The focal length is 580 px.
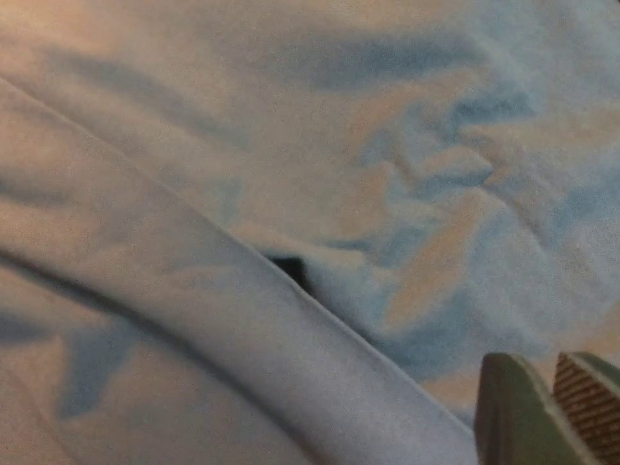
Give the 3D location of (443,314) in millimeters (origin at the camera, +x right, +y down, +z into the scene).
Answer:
(55, 34, 238)

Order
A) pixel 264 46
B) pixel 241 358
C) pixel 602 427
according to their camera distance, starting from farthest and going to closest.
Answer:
1. pixel 264 46
2. pixel 241 358
3. pixel 602 427

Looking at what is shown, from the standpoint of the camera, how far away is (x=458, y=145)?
0.856ft

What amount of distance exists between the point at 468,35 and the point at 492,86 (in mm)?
28

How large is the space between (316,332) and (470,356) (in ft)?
0.209

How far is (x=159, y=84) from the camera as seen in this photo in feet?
0.847

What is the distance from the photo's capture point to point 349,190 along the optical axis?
9.69 inches

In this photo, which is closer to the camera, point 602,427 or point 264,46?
point 602,427

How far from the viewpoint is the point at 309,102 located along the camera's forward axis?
0.835ft

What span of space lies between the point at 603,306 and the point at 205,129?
0.187 meters

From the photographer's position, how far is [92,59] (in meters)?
0.259

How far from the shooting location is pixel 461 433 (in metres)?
0.227

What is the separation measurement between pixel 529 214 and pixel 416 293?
2.56 inches

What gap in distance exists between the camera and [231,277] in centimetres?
23.1

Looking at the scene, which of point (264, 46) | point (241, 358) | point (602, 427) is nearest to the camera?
point (602, 427)

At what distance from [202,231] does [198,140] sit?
0.041 meters

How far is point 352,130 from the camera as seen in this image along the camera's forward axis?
0.832 feet

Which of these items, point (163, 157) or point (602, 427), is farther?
point (163, 157)

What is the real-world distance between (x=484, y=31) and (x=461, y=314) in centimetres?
14.0

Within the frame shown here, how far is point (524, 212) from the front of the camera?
0.838ft

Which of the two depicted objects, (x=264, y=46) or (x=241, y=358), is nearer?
(x=241, y=358)

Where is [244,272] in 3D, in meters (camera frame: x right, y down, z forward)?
(-0.026, 0.016, 0.232)

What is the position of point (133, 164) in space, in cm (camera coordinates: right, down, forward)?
(-7.2, -2.8, 24.4)
